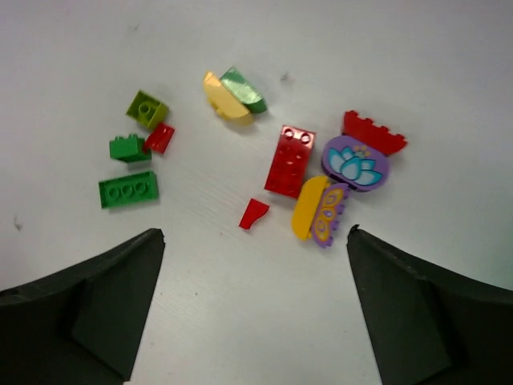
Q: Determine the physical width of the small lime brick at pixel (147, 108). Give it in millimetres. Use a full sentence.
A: The small lime brick at pixel (147, 108) measures 37 mm across.
